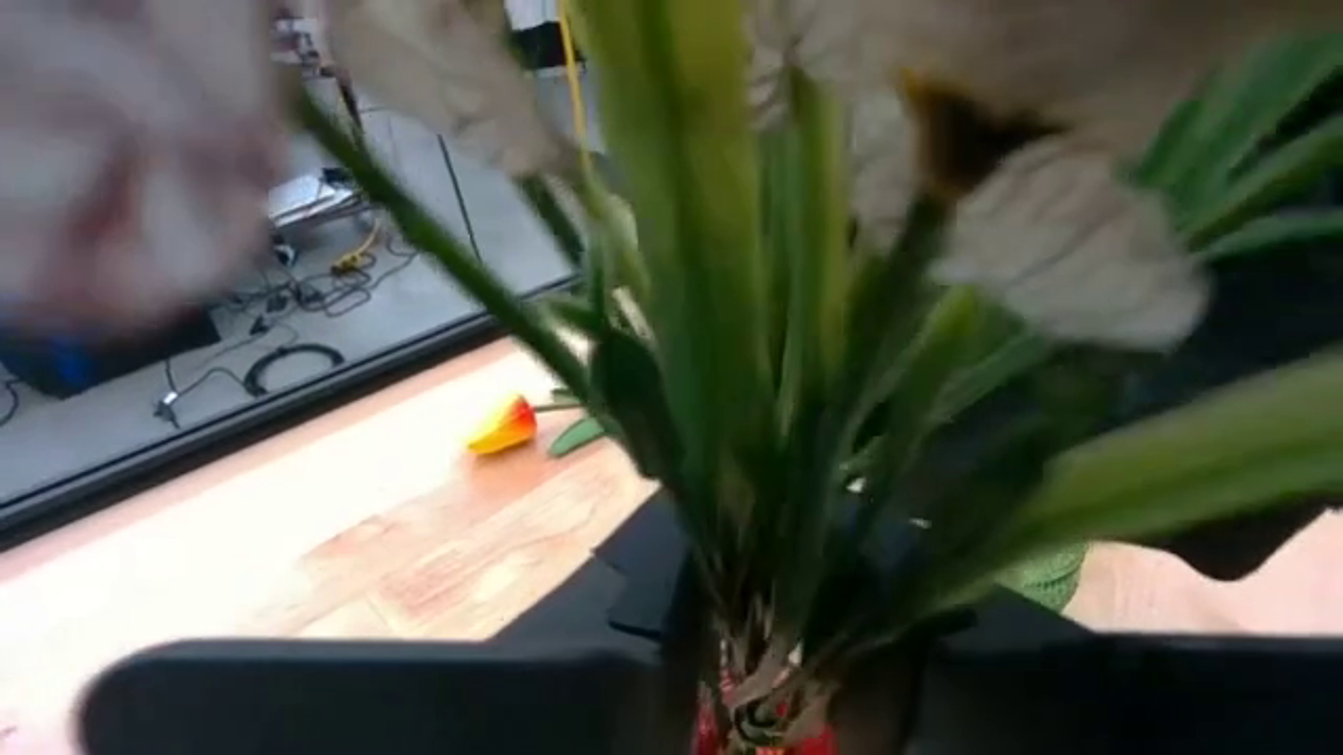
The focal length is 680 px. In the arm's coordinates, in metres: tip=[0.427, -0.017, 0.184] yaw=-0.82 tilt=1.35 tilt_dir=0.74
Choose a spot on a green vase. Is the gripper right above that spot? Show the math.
Green vase: at (1056, 577)
Spot straight below the gripper: below the picture
Gap right in the picture ≈ 0.140 m
Gap up in the picture ≈ 0.098 m
Picture right, in the arm's axes = (cos(yaw), sin(yaw)) = (cos(-0.82), sin(-0.82)) = (0.682, -0.731)
Picture up, in the arm's axes = (-sin(yaw), cos(yaw)) = (0.731, 0.682)
Move = gap right * picture right + gap up * picture up = 0.140 * (0.682, -0.731) + 0.098 * (0.731, 0.682) = (0.167, -0.036) m
Target = tip + move = (0.427, -0.017) + (0.167, -0.036) = (0.594, -0.053) m
Distance to move = sqrt(0.167^2 + (-0.036)^2) = 0.171 m
Lined up (within 0.02 m)? 0.171 >= 0.02, so no
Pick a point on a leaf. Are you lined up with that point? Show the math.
Leaf: at (576, 441)
Spot straight below the gripper: below the picture
Gap right in the picture ≈ -0.066 m
Gap up in the picture ≈ 0.259 m
Picture right, in the arm's axes = (cos(yaw), sin(yaw)) = (cos(-0.82), sin(-0.82)) = (0.682, -0.731)
Picture up, in the arm's axes = (-sin(yaw), cos(yaw)) = (0.731, 0.682)
Move = gap right * picture right + gap up * picture up = -0.066 * (0.682, -0.731) + 0.259 * (0.731, 0.682) = (0.144, 0.225) m
Target = tip + move = (0.427, -0.017) + (0.144, 0.225) = (0.571, 0.208) m
Distance to move = sqrt(0.144^2 + 0.225^2) = 0.267 m
Lined up (within 0.02 m)? 0.267 >= 0.02, so no
